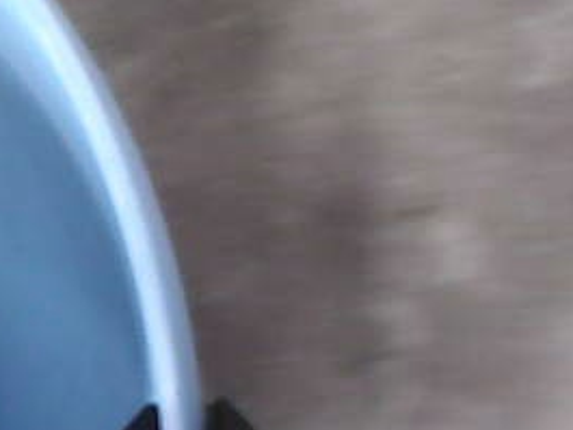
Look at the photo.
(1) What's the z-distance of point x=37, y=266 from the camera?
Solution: 14.0 centimeters
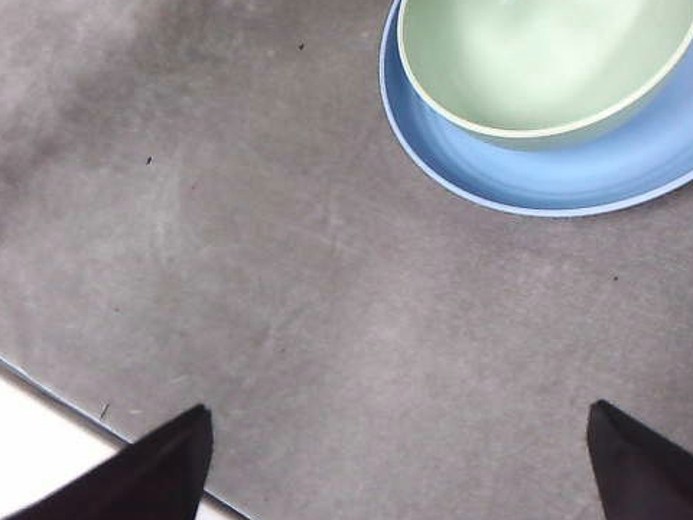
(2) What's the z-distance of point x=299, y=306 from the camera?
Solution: 35.6 centimeters
